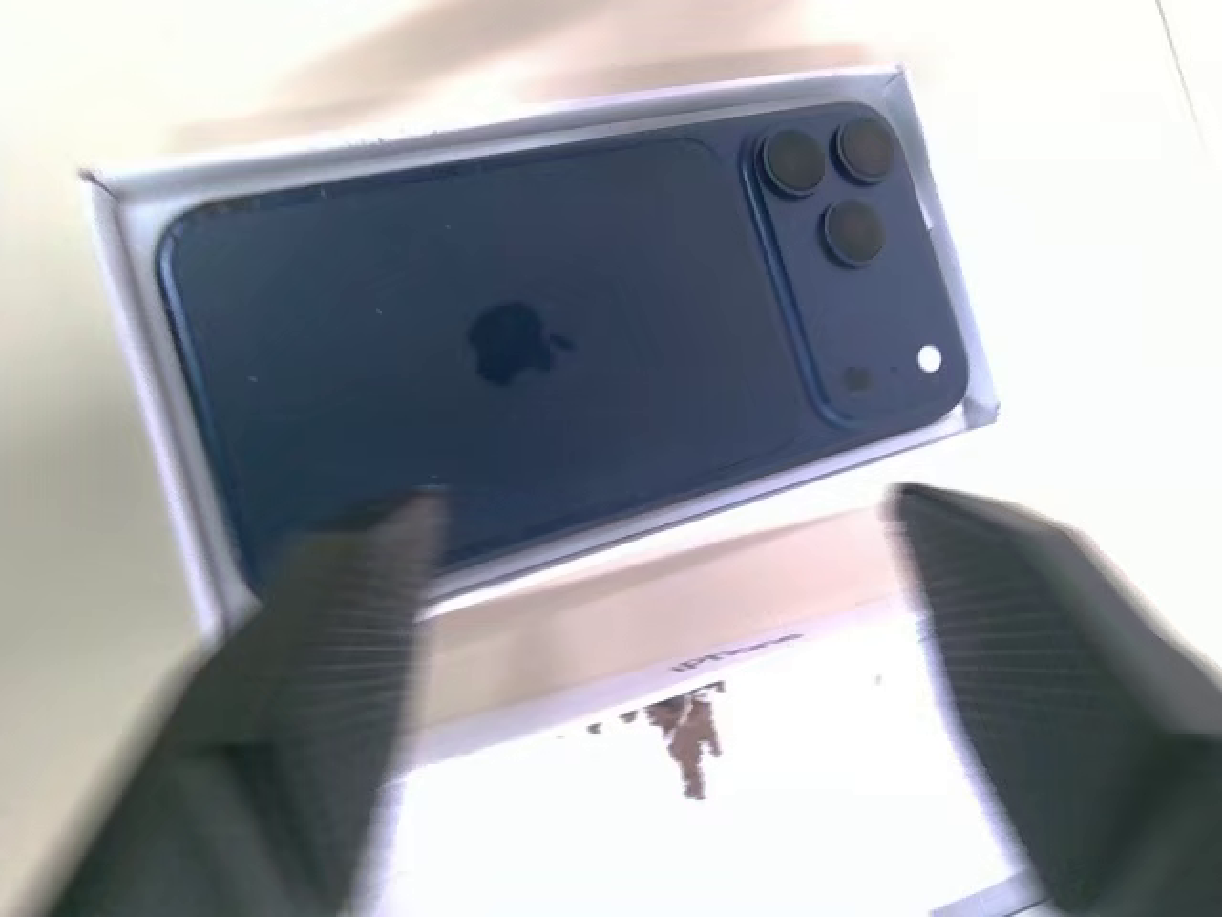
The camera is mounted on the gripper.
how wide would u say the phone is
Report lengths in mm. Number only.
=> 78
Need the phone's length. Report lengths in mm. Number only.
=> 164
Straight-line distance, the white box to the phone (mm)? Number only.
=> 68
